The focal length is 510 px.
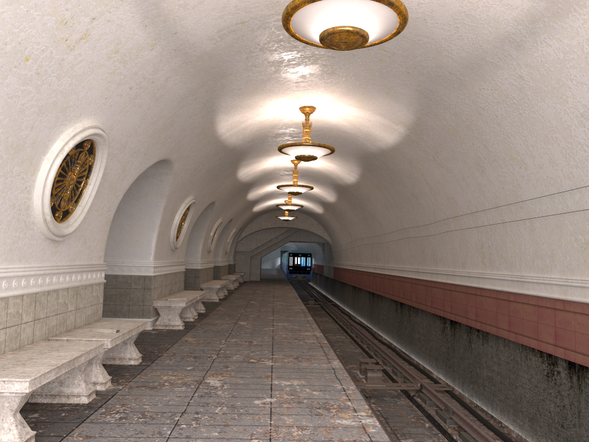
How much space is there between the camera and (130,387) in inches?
205

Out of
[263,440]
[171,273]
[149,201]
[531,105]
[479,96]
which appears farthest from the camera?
[171,273]

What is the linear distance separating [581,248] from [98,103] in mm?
5247

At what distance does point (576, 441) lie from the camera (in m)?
5.76

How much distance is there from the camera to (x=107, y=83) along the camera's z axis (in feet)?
15.7

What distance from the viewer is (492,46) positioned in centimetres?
514

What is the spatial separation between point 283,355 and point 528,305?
11.0 feet

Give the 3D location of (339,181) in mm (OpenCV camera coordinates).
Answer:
(1346, -1175, 15207)

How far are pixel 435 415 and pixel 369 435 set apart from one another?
14.9 ft

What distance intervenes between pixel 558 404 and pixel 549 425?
1.19 feet

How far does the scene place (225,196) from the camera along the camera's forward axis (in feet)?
48.6

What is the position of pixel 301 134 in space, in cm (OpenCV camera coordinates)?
(15, -185, 1095)

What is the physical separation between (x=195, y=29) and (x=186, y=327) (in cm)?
614

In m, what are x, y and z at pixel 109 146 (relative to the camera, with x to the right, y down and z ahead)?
(-2.06, -0.83, 5.69)

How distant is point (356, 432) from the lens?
13.2 ft

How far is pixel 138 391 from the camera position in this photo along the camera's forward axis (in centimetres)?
507

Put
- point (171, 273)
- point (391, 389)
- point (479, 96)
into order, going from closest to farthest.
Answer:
point (479, 96), point (391, 389), point (171, 273)

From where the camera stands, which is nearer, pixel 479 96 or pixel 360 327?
pixel 479 96

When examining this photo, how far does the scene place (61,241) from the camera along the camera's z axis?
525 cm

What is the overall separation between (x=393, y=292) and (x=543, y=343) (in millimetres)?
7995

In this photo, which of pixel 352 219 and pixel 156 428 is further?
pixel 352 219

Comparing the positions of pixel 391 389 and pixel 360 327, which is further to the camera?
pixel 360 327

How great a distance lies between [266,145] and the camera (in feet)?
37.6
